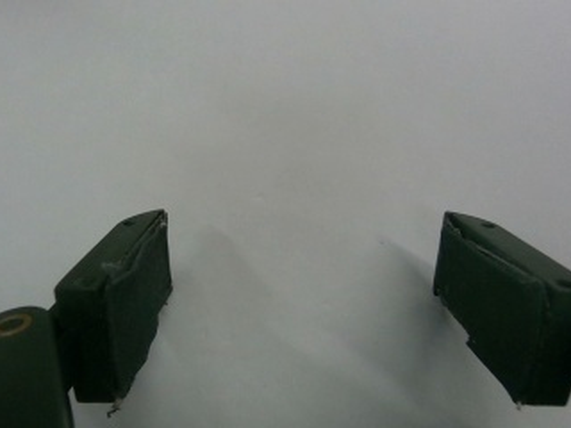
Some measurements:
**What is the depth value of pixel <82, 166>? Use millimetres.**
122 millimetres or so.

**Camera distance of pixel <165, 266>? Use millimetres.**
87 millimetres from the camera.

**Taking 180 millimetres as the threshold, is pixel <100, 407> beyond it from the camera?**
No.

**What is the depth value of pixel <20, 52>? Use millimetres.**
About 145 millimetres from the camera.

**Check whether the distance from the camera to pixel <329, 255> exceeds 150 millimetres.**
No.

**Can you tell how far pixel <375, 375> is from the camera? Use millimetres.**
The camera is 98 millimetres from pixel <375, 375>.

